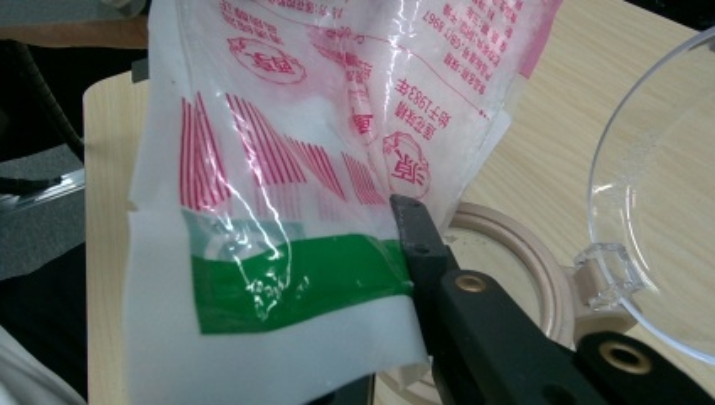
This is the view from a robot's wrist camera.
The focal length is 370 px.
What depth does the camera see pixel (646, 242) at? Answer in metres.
Approx. 0.236 metres
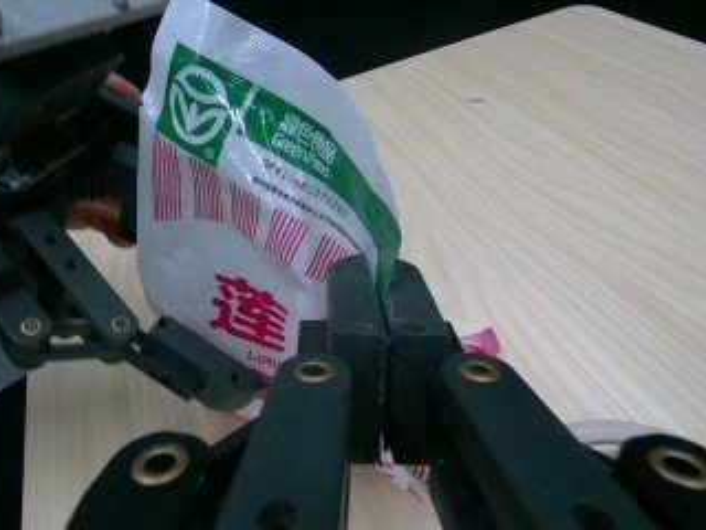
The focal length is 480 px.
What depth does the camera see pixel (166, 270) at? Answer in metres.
Approx. 0.132 metres
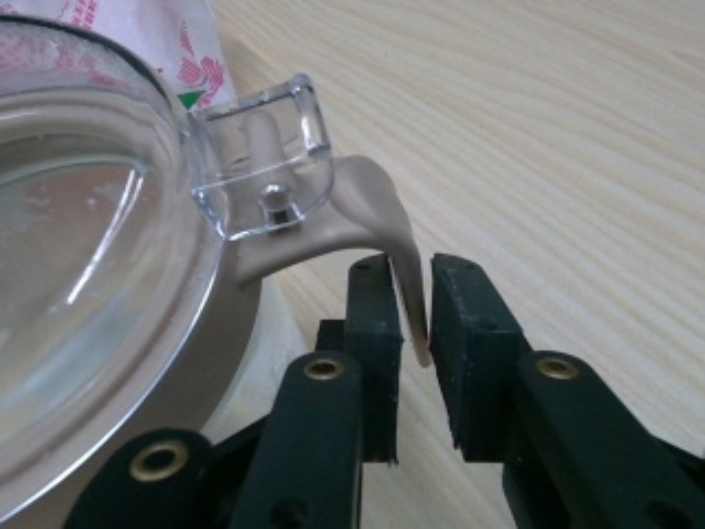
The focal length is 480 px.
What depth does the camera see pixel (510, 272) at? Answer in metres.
Approx. 0.164 metres
